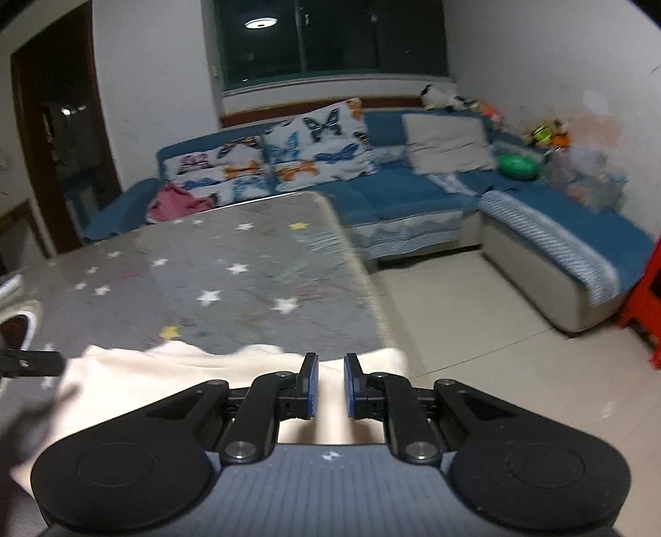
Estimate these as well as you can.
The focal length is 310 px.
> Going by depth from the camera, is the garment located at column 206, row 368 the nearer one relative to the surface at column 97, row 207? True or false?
true
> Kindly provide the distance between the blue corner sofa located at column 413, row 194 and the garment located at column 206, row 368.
about 1.37 m
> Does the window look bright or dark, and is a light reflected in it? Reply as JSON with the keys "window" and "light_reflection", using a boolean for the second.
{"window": "dark", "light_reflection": true}
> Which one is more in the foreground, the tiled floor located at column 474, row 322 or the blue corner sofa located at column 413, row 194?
the tiled floor
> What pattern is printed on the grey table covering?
It has scattered stars, mostly white with a few yellow ones.
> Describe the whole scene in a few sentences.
A black gripper is in front of a table with a cream cloth lying on it. Behind the table is a living area with a blue corner sofa, several cushions and a pale floor. A dark window is in the back wall, and a doorway with a dark frame is on the left.
